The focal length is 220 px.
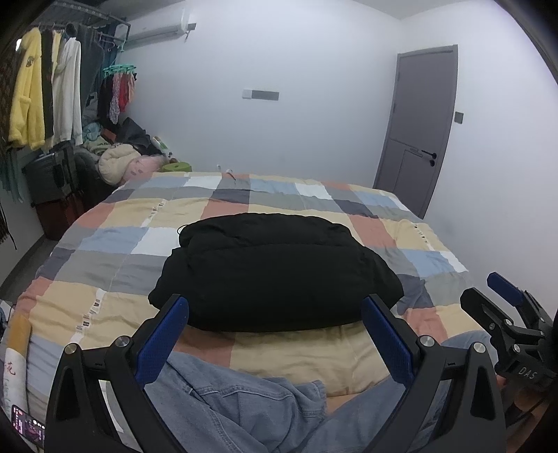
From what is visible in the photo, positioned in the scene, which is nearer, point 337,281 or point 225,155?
point 337,281

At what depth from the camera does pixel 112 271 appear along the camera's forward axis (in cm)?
49.0

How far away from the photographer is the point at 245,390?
25.5cm

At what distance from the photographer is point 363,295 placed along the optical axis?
1.367 feet

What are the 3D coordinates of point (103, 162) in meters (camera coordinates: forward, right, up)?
(1.414, -1.611, 0.675)

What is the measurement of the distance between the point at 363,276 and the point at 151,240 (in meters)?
0.643

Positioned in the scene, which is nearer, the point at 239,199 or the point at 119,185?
the point at 239,199

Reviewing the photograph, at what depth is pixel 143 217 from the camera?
0.732 meters

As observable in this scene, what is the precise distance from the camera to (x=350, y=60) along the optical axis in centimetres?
153.0

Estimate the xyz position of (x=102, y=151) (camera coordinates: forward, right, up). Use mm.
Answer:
(1415, -1669, 793)

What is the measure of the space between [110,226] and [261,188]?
75.8cm

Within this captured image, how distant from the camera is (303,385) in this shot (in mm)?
307

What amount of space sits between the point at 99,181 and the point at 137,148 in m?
0.490

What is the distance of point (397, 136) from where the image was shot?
176.3 cm

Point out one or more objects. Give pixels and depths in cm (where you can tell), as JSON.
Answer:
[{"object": "blue denim garment", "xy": [223, 401], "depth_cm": 23.7}, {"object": "black garment", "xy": [275, 268], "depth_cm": 40.4}, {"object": "checked bedspread", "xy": [114, 223], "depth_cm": 67.2}, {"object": "phone", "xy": [27, 427]}]

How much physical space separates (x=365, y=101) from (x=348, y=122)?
322mm

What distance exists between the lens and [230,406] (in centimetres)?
23.3

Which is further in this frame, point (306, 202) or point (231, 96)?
point (231, 96)
